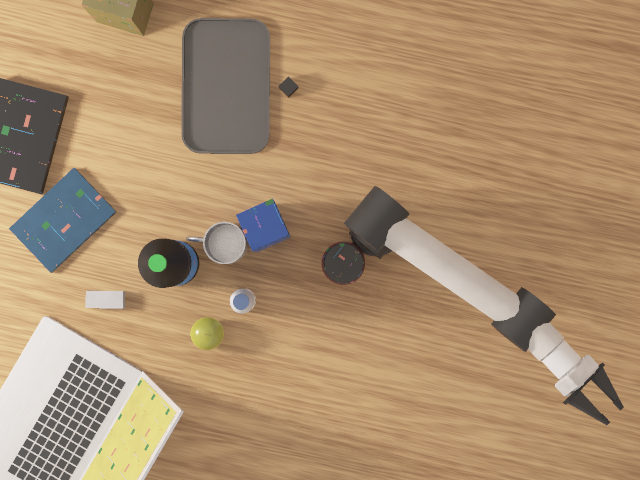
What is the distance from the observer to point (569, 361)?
212.2 cm

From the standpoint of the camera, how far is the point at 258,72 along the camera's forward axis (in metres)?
2.441

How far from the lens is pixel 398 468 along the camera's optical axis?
243.1 cm

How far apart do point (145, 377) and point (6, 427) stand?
0.951ft

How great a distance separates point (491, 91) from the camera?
2446mm

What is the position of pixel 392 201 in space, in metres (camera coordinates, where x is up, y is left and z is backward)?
(0.065, -0.121, -2.088)

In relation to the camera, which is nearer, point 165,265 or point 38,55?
point 165,265

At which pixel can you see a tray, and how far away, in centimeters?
(225, 86), 244.0 centimeters

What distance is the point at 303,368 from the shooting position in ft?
7.985

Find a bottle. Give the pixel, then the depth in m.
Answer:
[242,300], 2.320 m

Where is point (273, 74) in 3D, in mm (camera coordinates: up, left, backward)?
(325, 91, -2444)

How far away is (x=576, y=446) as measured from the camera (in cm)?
243.4

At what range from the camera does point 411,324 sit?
243.7 cm

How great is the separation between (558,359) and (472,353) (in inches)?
13.03

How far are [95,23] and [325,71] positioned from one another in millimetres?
461

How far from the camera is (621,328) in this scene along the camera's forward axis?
2.439 m

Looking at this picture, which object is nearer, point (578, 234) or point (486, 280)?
point (486, 280)

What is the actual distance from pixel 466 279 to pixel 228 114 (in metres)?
0.620

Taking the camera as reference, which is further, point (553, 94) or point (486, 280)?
point (553, 94)
